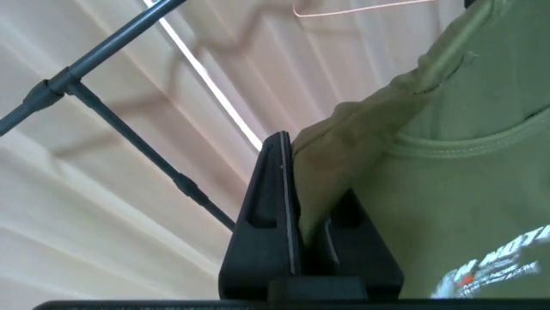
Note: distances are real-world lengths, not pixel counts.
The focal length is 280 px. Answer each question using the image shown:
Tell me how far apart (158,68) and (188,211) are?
481 millimetres

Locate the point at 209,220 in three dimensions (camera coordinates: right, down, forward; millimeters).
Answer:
(-226, 234, 1000)

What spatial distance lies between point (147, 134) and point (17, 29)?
12.03 inches

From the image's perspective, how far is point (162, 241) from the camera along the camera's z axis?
96.3 cm

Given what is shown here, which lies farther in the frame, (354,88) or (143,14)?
(354,88)

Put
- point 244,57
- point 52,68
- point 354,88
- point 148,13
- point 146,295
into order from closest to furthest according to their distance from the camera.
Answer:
point 148,13, point 52,68, point 244,57, point 354,88, point 146,295

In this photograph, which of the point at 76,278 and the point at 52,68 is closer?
the point at 52,68

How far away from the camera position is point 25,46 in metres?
0.534

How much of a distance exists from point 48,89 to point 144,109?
0.830 ft

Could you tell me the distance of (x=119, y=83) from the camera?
2.110 ft

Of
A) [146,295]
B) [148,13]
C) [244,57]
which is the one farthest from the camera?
[146,295]

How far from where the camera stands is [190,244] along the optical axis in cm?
97.7

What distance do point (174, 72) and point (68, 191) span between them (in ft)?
1.515

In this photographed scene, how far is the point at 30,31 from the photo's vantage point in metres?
0.524

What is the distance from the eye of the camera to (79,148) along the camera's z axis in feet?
2.251

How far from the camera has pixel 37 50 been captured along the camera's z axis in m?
0.540

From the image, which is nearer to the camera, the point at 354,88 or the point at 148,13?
the point at 148,13

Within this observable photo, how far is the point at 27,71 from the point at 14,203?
0.367 m

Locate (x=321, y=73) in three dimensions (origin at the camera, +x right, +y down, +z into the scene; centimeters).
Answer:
(13.8, -22.9, 80.1)

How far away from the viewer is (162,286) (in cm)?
108.1

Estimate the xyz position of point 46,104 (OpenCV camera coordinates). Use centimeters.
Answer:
(-37.2, -8.2, 46.2)

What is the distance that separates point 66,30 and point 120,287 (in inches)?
34.94

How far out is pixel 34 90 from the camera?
0.450 metres
